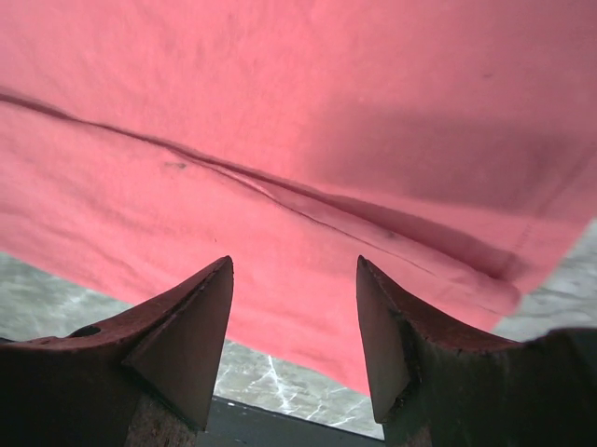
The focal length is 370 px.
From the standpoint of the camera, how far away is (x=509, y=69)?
140mm

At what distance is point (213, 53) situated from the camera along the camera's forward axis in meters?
0.160

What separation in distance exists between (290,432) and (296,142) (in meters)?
0.289

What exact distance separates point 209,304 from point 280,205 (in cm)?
9.2

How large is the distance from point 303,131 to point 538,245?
0.422 ft

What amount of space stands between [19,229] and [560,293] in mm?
347

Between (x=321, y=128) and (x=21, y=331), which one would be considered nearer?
(x=321, y=128)

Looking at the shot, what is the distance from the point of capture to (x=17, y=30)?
173 millimetres

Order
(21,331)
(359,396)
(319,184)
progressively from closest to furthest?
(319,184), (359,396), (21,331)

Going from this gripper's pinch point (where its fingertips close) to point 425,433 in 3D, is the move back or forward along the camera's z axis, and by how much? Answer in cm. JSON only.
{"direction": "back", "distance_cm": 8.1}

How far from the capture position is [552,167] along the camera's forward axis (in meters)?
0.157

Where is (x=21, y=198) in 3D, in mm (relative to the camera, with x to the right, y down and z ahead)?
(-186, -15, 238)

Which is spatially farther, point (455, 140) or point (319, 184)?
point (319, 184)

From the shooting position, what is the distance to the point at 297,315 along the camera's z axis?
0.809ft

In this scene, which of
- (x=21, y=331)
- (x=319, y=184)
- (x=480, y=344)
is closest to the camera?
(x=480, y=344)

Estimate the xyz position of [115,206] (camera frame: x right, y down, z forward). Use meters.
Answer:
(-0.117, -0.010, 0.223)

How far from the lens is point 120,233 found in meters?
0.236

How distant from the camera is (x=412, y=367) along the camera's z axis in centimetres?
6.8

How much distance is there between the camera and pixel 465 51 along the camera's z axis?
14.0 centimetres

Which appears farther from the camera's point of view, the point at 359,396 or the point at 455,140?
the point at 359,396

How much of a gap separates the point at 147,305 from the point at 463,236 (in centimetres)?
15.3

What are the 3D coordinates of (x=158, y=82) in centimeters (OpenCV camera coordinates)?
(-7.0, -6.7, 17.3)

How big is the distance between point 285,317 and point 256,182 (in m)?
0.106

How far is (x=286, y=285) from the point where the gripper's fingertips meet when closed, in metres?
0.086

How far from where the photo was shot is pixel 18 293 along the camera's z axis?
310 millimetres

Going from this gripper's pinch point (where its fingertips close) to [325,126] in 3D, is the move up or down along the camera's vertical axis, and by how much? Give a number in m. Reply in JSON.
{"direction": "up", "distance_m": 0.063}

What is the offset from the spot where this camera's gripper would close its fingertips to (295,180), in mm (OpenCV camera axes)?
(0, -40, 39)
